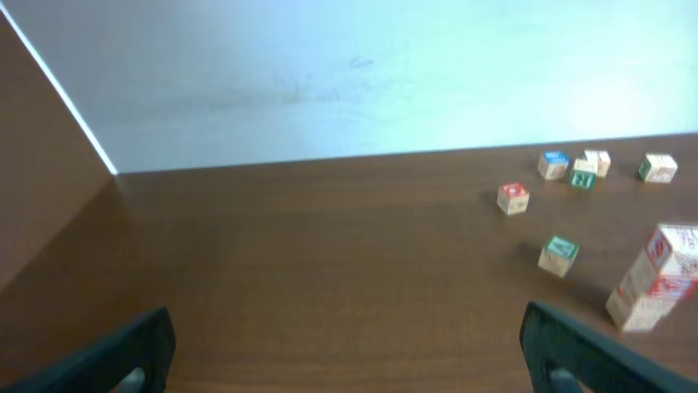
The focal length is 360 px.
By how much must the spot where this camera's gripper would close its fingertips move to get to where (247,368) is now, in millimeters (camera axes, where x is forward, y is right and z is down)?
(270, -106, 144)

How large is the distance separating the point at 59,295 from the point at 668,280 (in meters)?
0.688

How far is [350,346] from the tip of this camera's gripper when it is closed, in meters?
0.303

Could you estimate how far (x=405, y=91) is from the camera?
59.1 centimetres

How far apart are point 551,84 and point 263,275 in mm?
535

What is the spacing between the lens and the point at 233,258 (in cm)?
49.2

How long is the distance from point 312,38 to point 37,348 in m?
0.541

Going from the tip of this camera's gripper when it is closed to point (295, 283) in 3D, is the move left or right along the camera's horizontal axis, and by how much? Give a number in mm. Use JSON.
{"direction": "left", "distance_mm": 69}

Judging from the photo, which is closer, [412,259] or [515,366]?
[515,366]

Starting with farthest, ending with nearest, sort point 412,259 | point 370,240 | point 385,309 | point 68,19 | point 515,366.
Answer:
point 68,19, point 370,240, point 412,259, point 385,309, point 515,366

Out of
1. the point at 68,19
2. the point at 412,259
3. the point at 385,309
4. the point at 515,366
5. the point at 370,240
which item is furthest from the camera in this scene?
the point at 68,19

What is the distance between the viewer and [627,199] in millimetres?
497

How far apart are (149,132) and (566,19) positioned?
2.381 feet

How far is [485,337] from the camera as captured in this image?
1.193 ft

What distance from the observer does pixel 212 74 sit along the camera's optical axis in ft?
1.942

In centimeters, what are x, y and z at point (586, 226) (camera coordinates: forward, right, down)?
(46.5, 31.3, 3.9)

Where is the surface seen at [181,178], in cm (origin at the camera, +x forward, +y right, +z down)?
(67.6, -32.4, -3.6)

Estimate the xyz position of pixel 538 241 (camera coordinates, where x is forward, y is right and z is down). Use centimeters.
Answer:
(45.5, 24.2, 5.7)

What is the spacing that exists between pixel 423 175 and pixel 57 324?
0.549 m

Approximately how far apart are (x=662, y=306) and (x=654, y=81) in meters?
0.420

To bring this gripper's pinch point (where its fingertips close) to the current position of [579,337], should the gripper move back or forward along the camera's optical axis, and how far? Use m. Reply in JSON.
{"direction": "back", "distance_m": 0.021}

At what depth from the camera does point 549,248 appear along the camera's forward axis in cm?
40.7

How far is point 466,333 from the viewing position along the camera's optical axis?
1.210ft

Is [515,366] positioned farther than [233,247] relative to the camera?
No

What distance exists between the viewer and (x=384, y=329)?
1.258ft

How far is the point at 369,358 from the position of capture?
36.0cm

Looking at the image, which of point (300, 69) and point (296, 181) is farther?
point (296, 181)
